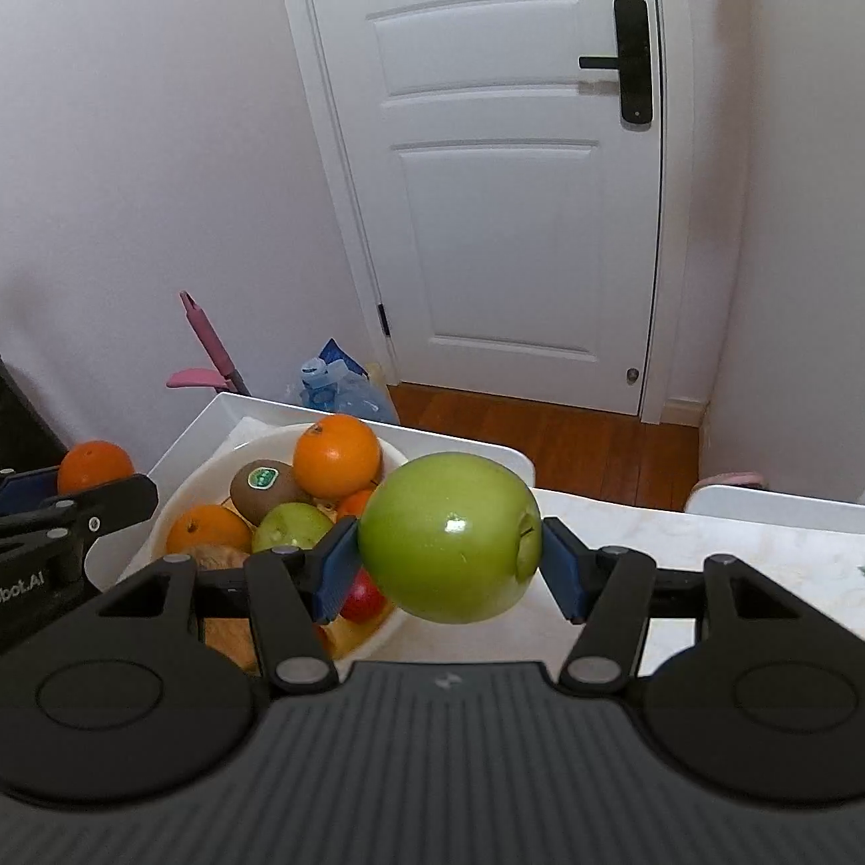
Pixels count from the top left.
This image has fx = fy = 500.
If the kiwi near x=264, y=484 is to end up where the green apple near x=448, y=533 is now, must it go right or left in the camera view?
right
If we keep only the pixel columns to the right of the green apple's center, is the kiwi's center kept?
no
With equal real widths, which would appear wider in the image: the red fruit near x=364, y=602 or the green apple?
the green apple
